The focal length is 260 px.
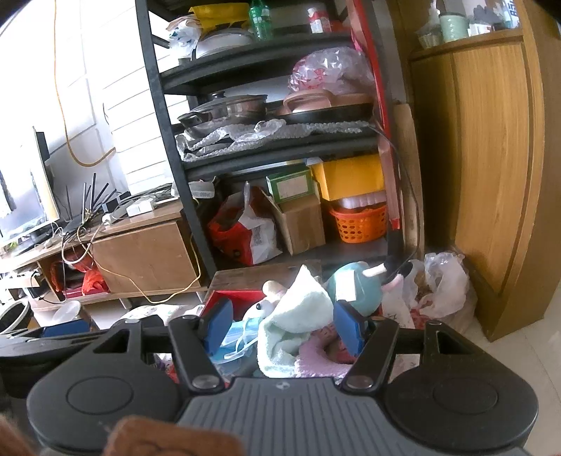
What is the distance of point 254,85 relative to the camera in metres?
0.859

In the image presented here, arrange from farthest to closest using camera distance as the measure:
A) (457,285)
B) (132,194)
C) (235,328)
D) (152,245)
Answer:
(132,194), (152,245), (457,285), (235,328)

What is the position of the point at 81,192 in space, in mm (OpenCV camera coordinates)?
(-990, -254, 991)

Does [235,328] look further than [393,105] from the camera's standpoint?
No

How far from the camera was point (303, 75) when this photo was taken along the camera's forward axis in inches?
20.76

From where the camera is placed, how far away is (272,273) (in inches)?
24.52

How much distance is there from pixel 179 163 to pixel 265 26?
477mm

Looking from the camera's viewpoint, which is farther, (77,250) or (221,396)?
(77,250)

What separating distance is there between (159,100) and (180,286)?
0.588 meters

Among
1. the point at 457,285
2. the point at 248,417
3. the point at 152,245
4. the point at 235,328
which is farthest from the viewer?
the point at 152,245

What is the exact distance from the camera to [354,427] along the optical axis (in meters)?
0.042

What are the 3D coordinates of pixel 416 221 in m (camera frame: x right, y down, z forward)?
(0.394, -0.065, 0.699)

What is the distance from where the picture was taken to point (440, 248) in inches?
32.65

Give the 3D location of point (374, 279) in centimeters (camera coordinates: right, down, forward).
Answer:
(12.1, 4.6, 32.7)

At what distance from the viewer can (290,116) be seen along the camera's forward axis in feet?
1.940

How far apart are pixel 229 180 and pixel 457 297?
0.913 meters

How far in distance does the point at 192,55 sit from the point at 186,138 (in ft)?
0.967

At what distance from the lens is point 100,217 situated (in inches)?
33.18

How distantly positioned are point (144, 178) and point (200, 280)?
1.782 feet

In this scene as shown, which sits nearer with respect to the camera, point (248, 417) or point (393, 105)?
point (248, 417)

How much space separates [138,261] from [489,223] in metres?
1.079

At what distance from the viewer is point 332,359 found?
0.336 metres

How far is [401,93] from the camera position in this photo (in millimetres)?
838
